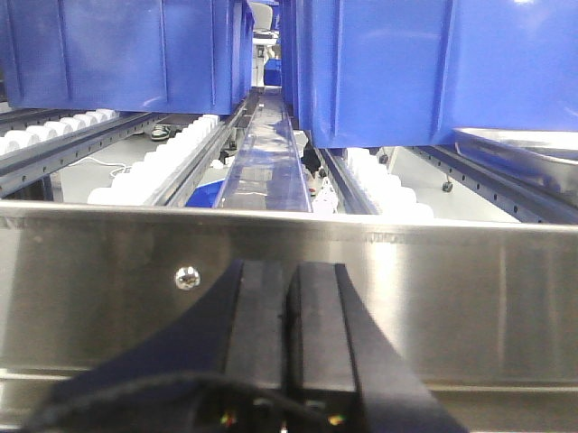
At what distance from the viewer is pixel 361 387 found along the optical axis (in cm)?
6.9

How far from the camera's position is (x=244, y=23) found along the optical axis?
742 millimetres

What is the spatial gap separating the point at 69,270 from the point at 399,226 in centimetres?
13.2

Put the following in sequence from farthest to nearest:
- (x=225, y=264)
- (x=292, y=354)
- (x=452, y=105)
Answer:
1. (x=452, y=105)
2. (x=225, y=264)
3. (x=292, y=354)

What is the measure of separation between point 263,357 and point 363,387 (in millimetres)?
17

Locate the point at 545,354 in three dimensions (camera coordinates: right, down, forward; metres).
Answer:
(0.112, 0.066, 0.188)

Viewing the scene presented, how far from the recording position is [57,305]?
0.584 feet

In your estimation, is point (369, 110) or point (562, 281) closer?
point (562, 281)

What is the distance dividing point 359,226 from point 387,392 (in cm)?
11.2

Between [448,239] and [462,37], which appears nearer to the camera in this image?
[448,239]

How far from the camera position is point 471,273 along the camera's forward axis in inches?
6.98

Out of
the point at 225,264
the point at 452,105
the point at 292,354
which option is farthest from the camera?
the point at 452,105

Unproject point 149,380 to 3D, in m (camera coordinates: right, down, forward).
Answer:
(-0.018, 0.026, 0.064)

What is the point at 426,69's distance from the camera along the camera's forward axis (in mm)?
412

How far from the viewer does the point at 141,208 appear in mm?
157

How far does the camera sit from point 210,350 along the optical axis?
0.239 feet

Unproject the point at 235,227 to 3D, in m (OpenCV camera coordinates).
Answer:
(-0.016, 0.012, 0.168)

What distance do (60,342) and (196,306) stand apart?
11.5 cm

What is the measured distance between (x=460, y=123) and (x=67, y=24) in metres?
0.512

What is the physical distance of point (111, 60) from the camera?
0.609 meters

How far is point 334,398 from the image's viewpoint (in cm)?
7.0

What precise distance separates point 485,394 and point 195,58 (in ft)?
1.812

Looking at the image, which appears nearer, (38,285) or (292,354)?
(292,354)
